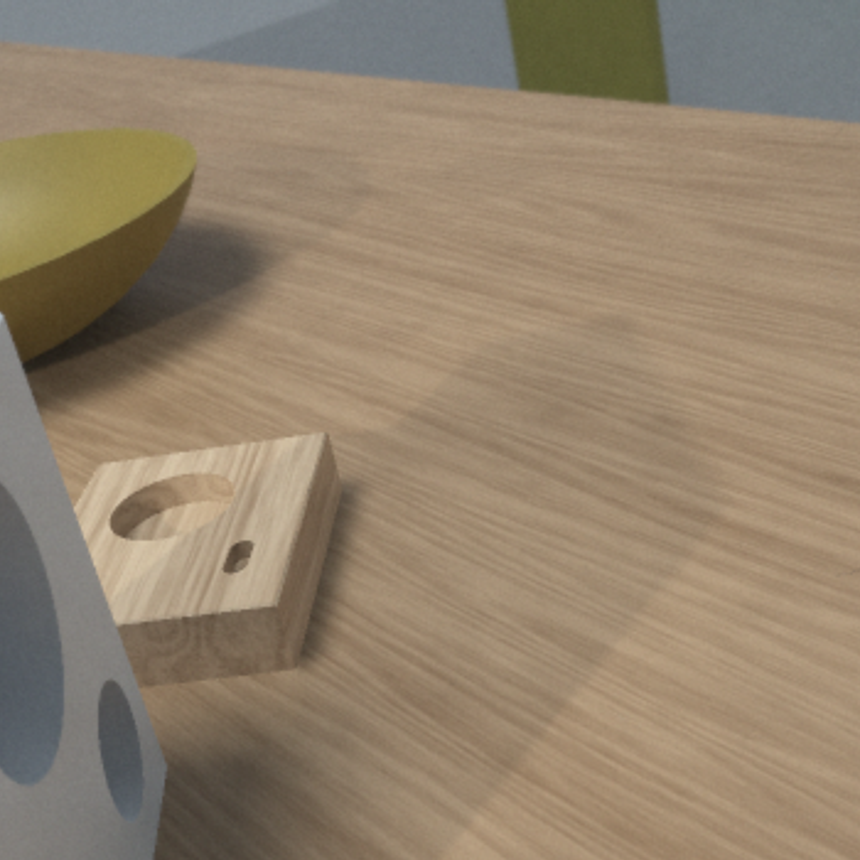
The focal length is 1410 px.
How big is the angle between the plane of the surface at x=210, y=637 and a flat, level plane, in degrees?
90

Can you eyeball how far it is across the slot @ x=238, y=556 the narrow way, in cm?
0.5

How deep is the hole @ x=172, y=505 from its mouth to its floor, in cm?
0.7

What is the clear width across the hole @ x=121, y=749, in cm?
2.1

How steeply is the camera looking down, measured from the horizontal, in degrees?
27

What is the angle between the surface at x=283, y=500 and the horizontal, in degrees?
0

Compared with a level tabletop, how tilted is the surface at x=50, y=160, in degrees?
59

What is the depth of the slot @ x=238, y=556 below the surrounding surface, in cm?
0.4

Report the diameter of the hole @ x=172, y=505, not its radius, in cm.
2.6

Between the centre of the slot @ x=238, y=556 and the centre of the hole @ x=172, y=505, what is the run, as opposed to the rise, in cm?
2.9

